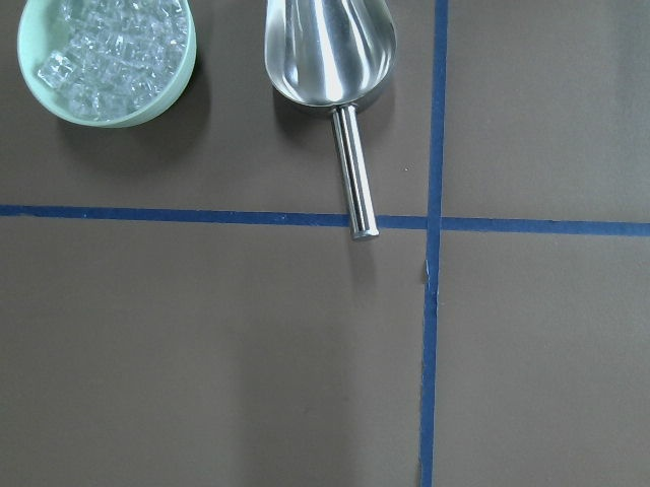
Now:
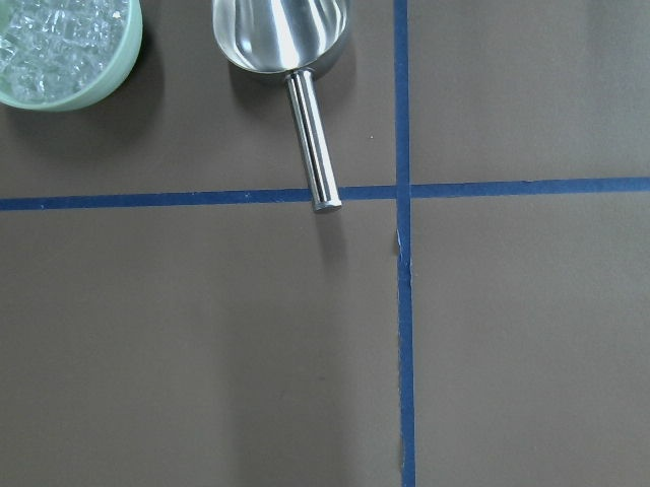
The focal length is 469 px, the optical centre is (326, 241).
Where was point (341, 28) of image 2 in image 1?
[385, 68]
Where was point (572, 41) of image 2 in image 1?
[602, 90]
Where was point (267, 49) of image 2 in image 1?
[313, 81]
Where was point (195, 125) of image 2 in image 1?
[238, 147]
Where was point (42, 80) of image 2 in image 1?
[97, 98]
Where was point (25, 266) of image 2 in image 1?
[64, 272]
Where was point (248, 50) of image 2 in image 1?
[295, 81]
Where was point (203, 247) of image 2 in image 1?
[238, 264]
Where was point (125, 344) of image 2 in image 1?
[156, 353]
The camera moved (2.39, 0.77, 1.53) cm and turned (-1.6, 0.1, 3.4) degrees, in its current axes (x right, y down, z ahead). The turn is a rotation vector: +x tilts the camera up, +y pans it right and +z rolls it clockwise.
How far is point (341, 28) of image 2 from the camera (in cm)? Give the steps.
Same point in image 1: (385, 68)
Lens distortion: small
With the camera's turn undone = (385, 68) rotated by (1.6, -0.1, -3.4) degrees = (374, 50)
Parallax in x = 374 - 341 = 33 px
Pixels from centre = 374 - 326 = 48 px
Depth = (focal length * move right - pixels from centre * move ahead) / parallax = (469 * 2.39 - 48 * 1.53) / 33 = (1120.91 - 73.44) / 33 = 1047.47 / 33 = 31.7 cm
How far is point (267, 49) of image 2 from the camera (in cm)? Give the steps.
Same point in image 1: (313, 81)
Lens distortion: small
With the camera's turn undone = (313, 81) rotated by (1.6, -0.1, -3.4) degrees = (302, 67)
Parallax in x = 302 - 267 = 35 px
Pixels from centre = 302 - 326 = -24 px
Depth = (focal length * move right - pixels from centre * move ahead) / parallax = (469 * 2.39 - (-24) * 1.53) / 35 = (1120.91 - (-36.72)) / 35 = 1157.63 / 35 = 33.1 cm
